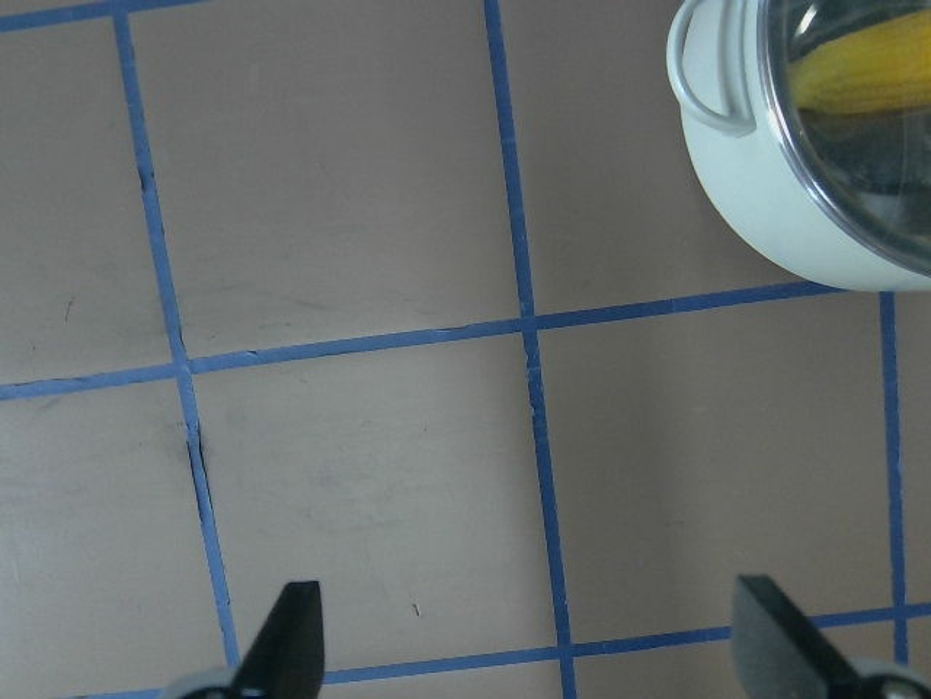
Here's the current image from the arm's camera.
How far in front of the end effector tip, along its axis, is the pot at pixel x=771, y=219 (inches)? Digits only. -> 8.2
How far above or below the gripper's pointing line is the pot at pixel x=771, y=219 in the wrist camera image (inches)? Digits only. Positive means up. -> +4.2
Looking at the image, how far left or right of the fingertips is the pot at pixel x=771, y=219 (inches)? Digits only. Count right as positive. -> +5.8
